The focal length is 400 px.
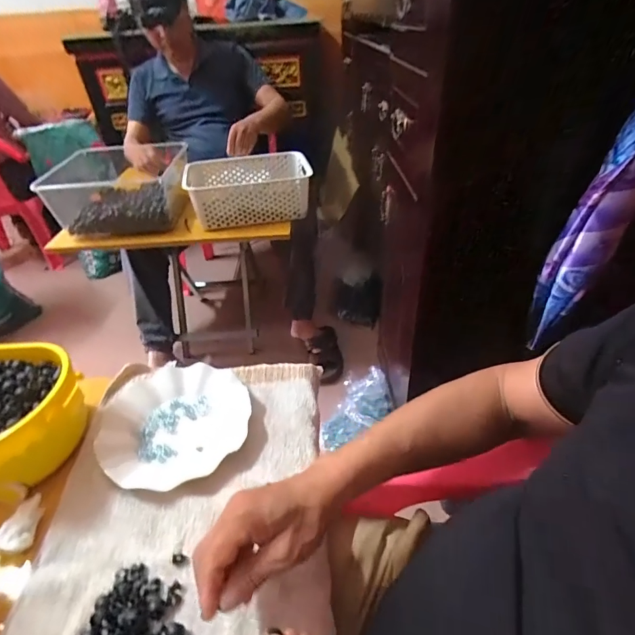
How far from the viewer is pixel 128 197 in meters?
1.11

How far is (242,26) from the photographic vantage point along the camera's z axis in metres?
1.56

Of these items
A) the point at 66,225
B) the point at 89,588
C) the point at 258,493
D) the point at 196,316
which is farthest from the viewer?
the point at 196,316

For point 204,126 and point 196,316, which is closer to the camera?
point 204,126

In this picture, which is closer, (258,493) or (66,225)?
(258,493)

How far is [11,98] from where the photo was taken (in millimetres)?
1689

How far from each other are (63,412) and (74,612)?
0.627 feet

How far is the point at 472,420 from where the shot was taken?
1.323 ft

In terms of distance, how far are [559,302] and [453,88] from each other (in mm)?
368

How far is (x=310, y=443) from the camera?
48.4 cm

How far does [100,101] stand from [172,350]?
45.13 inches

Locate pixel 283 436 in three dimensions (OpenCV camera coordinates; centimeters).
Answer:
(-4.3, 15.0, 50.2)

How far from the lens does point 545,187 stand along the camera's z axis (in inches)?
32.39

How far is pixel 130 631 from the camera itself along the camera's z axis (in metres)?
0.34

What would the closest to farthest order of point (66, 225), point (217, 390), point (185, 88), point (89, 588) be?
point (89, 588) < point (217, 390) < point (66, 225) < point (185, 88)

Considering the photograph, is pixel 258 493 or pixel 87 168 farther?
pixel 87 168

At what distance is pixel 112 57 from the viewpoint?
1.64 meters

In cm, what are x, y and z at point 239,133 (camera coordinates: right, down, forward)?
(-24.2, -56.8, 123.8)

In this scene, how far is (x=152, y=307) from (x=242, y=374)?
0.82 meters

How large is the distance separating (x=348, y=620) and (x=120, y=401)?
373 millimetres

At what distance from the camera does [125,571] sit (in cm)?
38.2

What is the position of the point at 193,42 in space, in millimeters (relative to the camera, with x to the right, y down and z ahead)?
(-421, -931, 1362)

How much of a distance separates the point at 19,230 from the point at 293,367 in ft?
7.57
